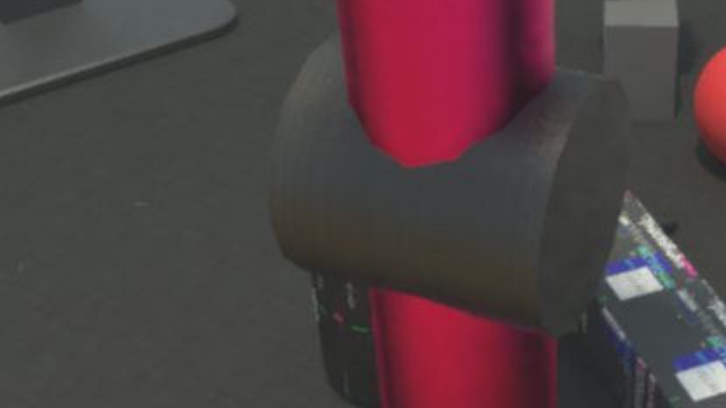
(1) Find the real distance, not the image one, between the spot at (279, 279) and the box at pixel (704, 391). (Unit: cm)
Solution: 23.1 cm
(2) what depth is the box at pixel (704, 391) at
(Unit: cm)
Solution: 49.5 cm
(3) Let me know whether the spot at (502, 363) is farther from the camera than 100 cm.
Solution: Nope
(4) From this vantage point, how far off is the spot at (179, 128) (cm)?
Solution: 76.7 cm
(5) At what distance from the camera does the spot at (438, 323) appear (cm)?
Solution: 38.8 cm
(6) Find the depth of the spot at (279, 279). (Unit: cm)
Solution: 64.0 cm
